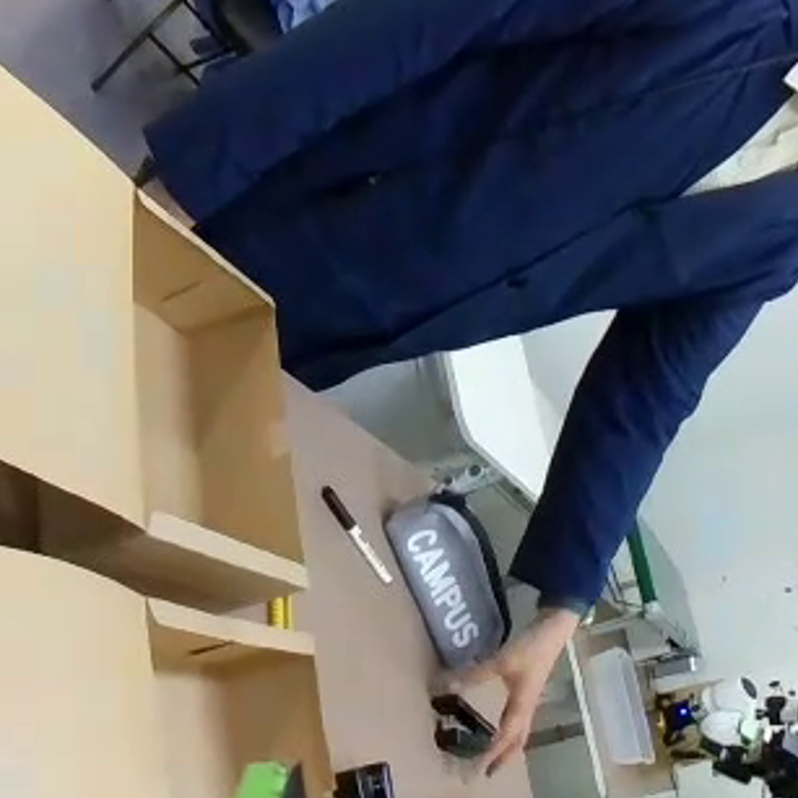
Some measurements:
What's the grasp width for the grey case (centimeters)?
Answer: Approximately 10.6 cm.
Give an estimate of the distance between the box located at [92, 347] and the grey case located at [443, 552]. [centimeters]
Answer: Approximately 63.4 cm.
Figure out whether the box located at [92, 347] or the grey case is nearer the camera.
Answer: The box.
